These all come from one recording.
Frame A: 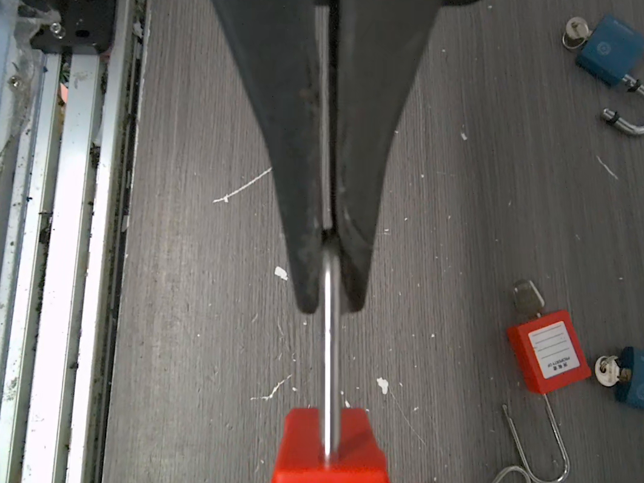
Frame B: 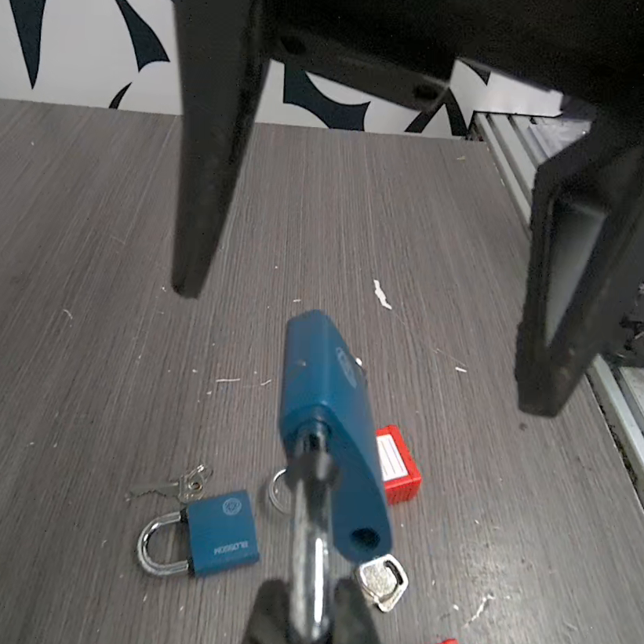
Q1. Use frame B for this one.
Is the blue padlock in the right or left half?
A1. left

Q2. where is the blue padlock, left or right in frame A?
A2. right

